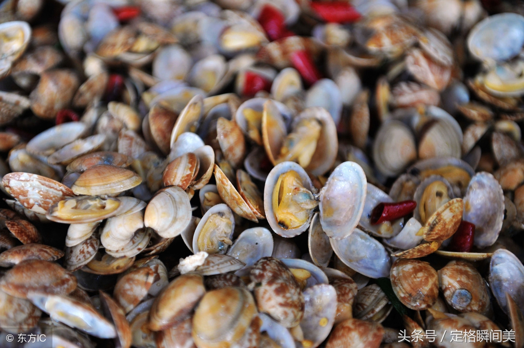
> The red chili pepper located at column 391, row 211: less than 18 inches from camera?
Yes.
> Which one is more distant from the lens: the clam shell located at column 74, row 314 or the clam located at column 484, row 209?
The clam.
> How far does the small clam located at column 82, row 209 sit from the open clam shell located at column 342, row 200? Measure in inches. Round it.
4 inches.
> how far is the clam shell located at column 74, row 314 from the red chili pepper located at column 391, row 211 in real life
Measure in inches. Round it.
5 inches.
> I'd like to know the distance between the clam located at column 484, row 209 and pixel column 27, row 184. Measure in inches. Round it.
8 inches.
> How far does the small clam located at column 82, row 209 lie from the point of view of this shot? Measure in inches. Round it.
7 inches.
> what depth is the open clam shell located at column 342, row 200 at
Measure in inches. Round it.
8 inches.
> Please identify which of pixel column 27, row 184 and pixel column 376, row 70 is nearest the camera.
Pixel column 27, row 184.
